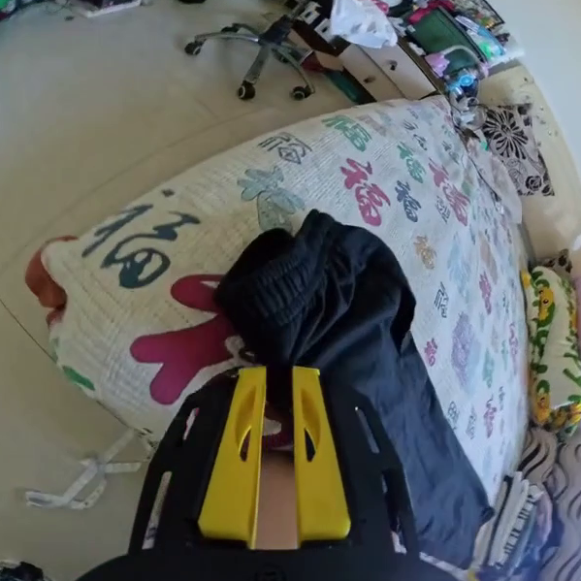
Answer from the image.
Which lies at a shorter distance from the camera: the point at column 143, row 143 or the point at column 79, row 411?
The point at column 79, row 411.

Camera-to-point at column 410, row 172 range? Measure in centimetres.
About 62.2 centimetres.

Give the depth of the point at column 51, row 413 relative to the camera. Measure in centimetres.
About 48.3 centimetres.

Distance of the point at column 107, row 390 from the lens? Measure in centimetres.
About 21.1 centimetres.

Say the depth of the point at column 168, row 277. Measure in centimetres.
About 23.7 centimetres.

Find the depth of the point at column 241, row 234. Measure in centimetres.
About 28.8 centimetres.

Taking depth into account, what's the distance between the point at column 241, row 234 and the point at column 79, row 411? Measure in centimetres.
About 65.8 centimetres.

